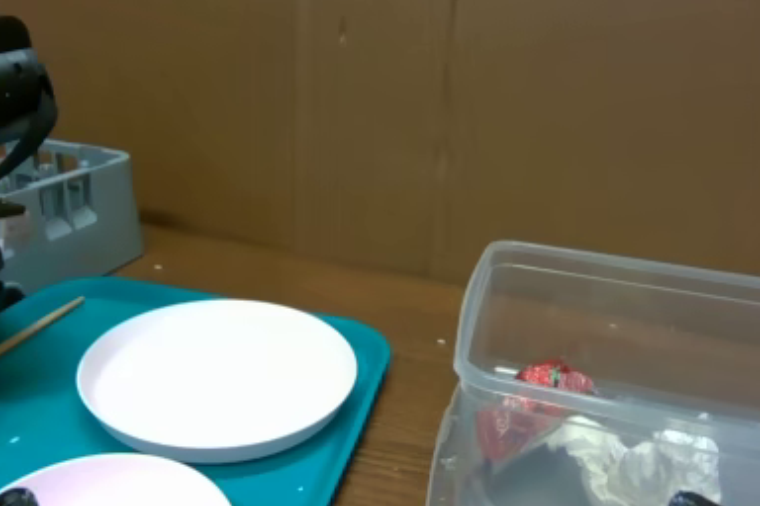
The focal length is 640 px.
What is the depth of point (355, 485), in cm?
37.0
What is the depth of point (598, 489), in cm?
30.0
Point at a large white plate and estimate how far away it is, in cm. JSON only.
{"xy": [216, 380], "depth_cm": 44.6}
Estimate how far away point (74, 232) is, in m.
0.579
